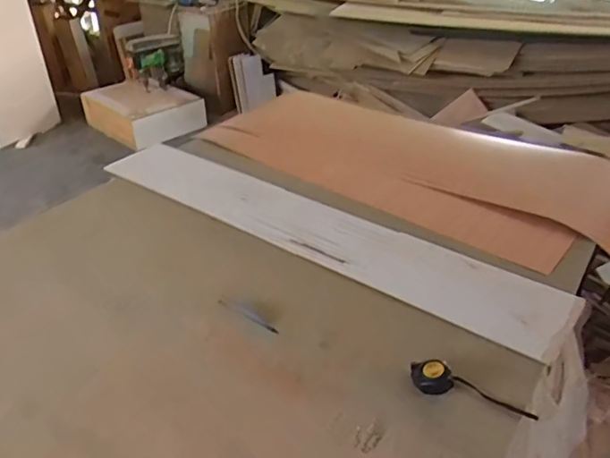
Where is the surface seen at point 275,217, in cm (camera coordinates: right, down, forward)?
(-7.4, -2.8, 128.4)

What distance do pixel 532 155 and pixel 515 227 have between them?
323 millimetres

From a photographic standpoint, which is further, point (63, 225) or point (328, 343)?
point (63, 225)

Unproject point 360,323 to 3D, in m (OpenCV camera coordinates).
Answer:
(0.111, 0.187, 1.035)

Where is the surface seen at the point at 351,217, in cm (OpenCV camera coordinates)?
(11.5, -2.7, 128.1)

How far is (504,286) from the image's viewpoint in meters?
1.056

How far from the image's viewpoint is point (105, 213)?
1.359 metres

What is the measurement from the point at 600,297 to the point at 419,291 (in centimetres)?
84.6

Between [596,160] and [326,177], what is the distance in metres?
0.826

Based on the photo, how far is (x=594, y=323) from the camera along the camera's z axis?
1885mm

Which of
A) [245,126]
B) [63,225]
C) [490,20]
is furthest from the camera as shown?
[490,20]

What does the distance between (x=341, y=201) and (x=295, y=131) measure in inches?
20.20

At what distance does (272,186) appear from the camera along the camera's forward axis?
4.561ft

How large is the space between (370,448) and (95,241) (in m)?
0.822

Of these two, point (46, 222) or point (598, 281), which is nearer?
point (46, 222)

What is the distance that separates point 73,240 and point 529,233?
3.623ft

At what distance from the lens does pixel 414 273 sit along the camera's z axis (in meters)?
1.123

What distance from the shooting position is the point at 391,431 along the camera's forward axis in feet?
2.656

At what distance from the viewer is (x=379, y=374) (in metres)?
0.956

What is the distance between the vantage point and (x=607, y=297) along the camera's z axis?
1.583 m

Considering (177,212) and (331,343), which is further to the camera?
(177,212)

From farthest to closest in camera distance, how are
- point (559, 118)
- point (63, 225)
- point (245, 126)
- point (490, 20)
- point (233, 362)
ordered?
point (490, 20) > point (559, 118) > point (245, 126) > point (63, 225) > point (233, 362)

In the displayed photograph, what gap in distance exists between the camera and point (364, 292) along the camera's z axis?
1.073 meters
